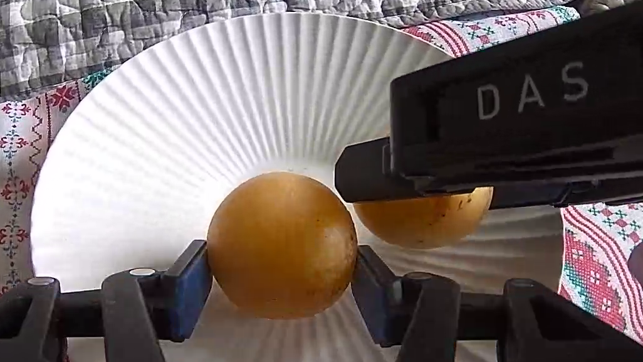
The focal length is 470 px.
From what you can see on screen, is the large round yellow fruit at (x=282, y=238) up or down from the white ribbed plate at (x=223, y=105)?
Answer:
down
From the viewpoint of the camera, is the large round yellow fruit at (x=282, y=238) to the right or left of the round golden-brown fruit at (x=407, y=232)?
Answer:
left
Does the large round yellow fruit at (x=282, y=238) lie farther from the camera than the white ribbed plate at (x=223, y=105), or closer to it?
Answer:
closer
